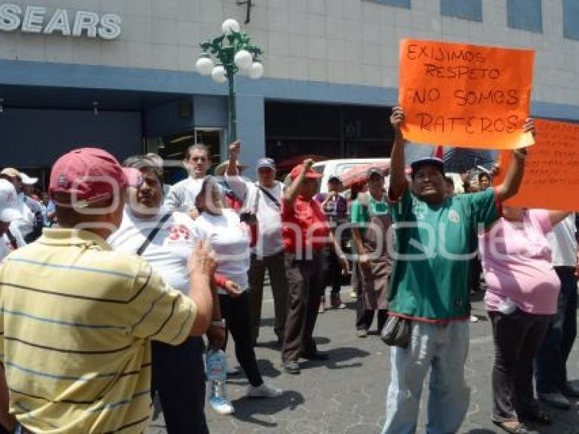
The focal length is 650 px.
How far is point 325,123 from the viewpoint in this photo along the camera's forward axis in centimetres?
2178

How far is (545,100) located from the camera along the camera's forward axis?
85.0 ft

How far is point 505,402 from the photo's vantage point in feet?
14.3

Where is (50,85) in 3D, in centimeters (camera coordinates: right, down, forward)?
(-572, -315, 1567)

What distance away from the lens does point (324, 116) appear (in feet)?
71.2

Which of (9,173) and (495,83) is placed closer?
(495,83)

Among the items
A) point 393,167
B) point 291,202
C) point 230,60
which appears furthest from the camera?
point 230,60

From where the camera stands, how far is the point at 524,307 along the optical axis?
418 cm

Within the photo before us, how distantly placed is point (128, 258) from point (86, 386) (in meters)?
0.41

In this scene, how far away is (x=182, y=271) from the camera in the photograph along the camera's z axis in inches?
137

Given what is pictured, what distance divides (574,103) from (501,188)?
1031 inches

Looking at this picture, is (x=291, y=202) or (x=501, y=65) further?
(x=291, y=202)

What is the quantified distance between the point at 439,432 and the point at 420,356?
516mm

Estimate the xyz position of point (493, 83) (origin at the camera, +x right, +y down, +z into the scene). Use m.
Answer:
(1.20, -0.78, 3.84)

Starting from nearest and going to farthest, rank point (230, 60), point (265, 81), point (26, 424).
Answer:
point (26, 424), point (230, 60), point (265, 81)

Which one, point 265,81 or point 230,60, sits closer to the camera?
point 230,60

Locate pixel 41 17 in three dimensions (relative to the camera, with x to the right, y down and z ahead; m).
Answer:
(-5.87, -4.74, 15.49)

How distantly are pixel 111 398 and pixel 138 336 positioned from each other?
0.68 ft

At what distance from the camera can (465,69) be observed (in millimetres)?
3819

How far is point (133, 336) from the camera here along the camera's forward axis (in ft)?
6.69

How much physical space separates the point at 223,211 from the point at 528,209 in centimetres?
216

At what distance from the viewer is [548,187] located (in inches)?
165

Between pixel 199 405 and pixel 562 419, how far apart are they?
2.66 m
